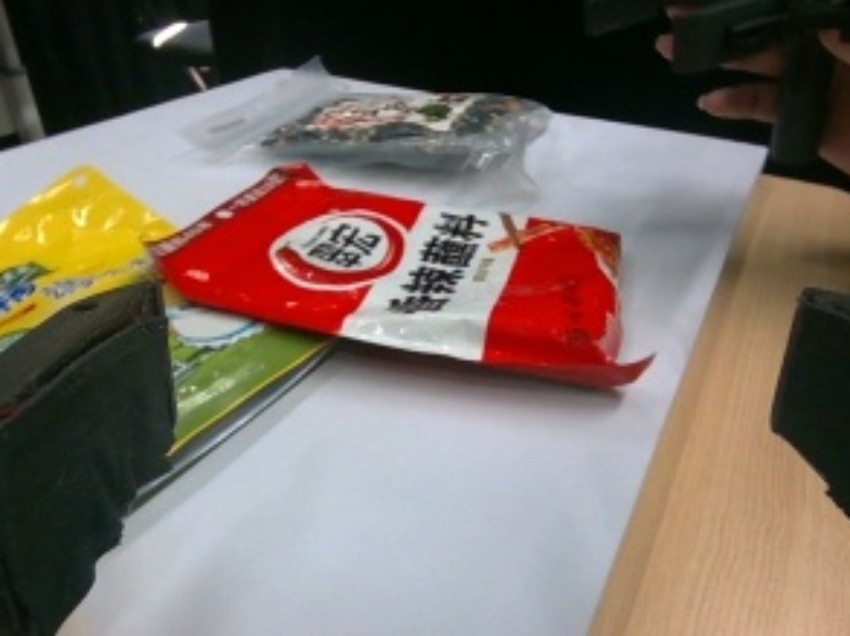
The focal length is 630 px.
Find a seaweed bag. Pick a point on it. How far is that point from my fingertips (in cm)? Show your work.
Where the fingertips would meet: pixel (468, 330), depth ≈ 11.4 cm
Seaweed bag: pixel (485, 286), depth ≈ 29.0 cm
Forward = object depth - fingertip depth = 29.0 - 11.4 = 17.6 cm
Right of the fingertips ≈ 2.3 cm
Down from the fingertips ≈ -0.9 cm
Total distance = √(forward² + right² + down²) = √(17.6² + 2.3² + (-0.9)²) = 17.8 cm
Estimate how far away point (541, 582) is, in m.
0.19
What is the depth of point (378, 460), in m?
0.23
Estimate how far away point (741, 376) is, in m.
0.29
